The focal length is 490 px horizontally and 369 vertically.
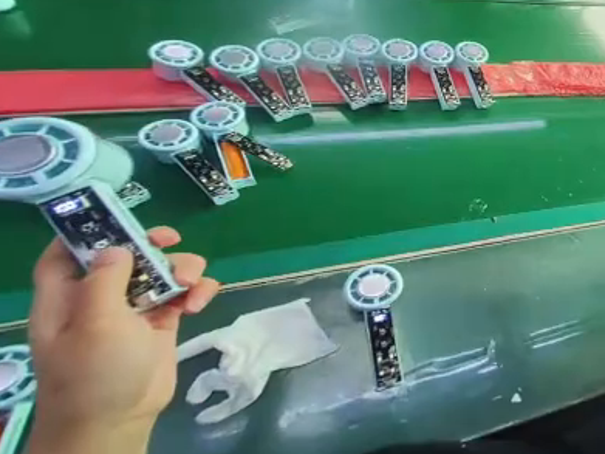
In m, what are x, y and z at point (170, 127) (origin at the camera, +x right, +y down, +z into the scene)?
(-0.168, -0.180, 0.790)

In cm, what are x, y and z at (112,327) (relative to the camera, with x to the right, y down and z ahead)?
(-8.0, 5.8, 33.9)

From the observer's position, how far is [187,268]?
380mm

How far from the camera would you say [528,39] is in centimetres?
155.3

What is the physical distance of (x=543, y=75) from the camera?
785 millimetres

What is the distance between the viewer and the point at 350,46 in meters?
0.793

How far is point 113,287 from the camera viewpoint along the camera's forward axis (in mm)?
349

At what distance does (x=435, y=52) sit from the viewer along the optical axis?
763 millimetres

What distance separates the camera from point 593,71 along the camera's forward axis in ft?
2.565

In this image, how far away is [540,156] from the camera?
720 millimetres

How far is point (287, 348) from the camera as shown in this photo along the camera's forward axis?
2.093ft
